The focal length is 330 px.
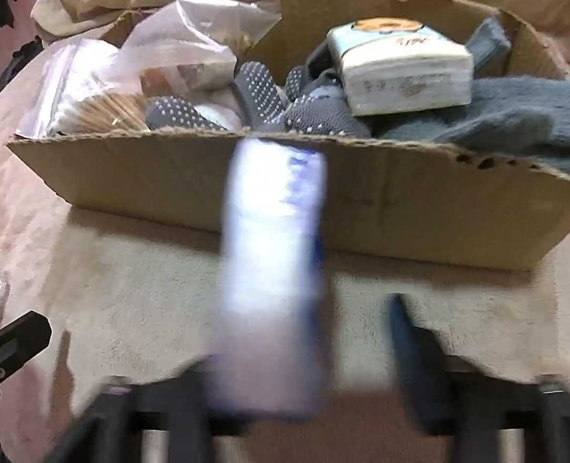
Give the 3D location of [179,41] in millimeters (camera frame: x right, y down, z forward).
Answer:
(-47, -78, 115)

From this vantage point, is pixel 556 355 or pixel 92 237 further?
pixel 92 237

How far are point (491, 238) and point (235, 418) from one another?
0.10 meters

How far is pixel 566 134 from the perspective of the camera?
0.199 feet

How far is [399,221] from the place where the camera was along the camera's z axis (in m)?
0.10

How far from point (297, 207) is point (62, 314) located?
0.502 ft

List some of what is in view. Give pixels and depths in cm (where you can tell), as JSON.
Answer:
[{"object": "blue tissue pack", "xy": [274, 283]}, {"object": "white tissue packet", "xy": [400, 67], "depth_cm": 9.2}, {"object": "grey-blue fleece cloth", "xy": [522, 120], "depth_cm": 5.1}, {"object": "cardboard box", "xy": [390, 209], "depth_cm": 9.4}]

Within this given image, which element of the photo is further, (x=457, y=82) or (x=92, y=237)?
(x=92, y=237)

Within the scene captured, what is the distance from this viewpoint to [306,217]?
7.3 centimetres

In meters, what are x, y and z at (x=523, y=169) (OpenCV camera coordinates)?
(0.057, -0.015, 0.063)

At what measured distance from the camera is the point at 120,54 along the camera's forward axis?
0.13 m

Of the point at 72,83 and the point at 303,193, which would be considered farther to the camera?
the point at 72,83

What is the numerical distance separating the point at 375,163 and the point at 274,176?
2.5 centimetres

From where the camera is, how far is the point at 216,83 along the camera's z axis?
131 mm

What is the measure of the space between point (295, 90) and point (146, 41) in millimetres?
81

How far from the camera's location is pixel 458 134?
6.3cm

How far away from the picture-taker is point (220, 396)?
0.07 metres

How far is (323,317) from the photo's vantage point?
123 mm
